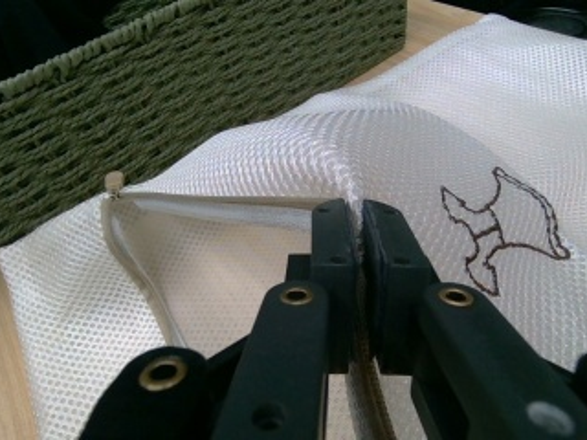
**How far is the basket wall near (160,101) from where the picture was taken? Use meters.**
About 0.254 m.

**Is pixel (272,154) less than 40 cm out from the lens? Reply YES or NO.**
YES.

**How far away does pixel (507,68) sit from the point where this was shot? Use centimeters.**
About 30.6 cm.

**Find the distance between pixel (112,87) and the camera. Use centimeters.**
About 23.3 cm.

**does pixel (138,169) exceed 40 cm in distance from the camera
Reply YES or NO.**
NO.

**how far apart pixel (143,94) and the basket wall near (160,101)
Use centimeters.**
About 1.2 cm.

